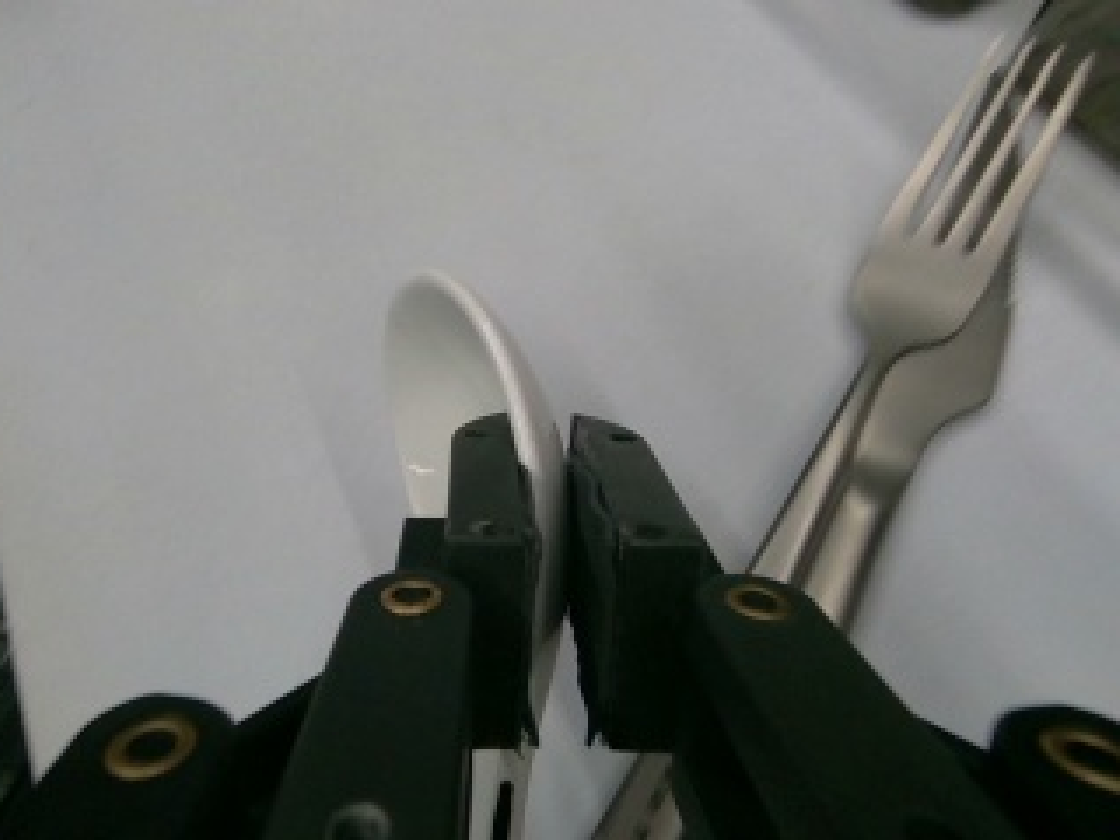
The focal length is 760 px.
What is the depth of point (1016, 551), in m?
0.135
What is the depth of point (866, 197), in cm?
17.2
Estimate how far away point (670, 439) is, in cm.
15.2
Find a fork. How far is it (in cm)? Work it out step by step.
Pixel: (946, 225)
Edges: (859, 278), (952, 334)
Size in the image = sqrt((952 - 859)**2 + (334 - 278)**2) = 109 px
Real size ~ 2.1 cm
Depth = focal length * real size / size in the image = 760 * 2.1 / 109 = 14.6 cm
